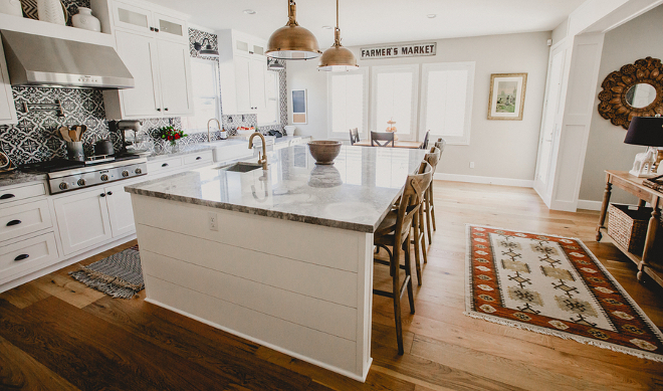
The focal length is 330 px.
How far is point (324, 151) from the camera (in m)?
2.826
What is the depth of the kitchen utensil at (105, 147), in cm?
334.6
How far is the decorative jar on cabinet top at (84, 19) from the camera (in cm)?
332.3
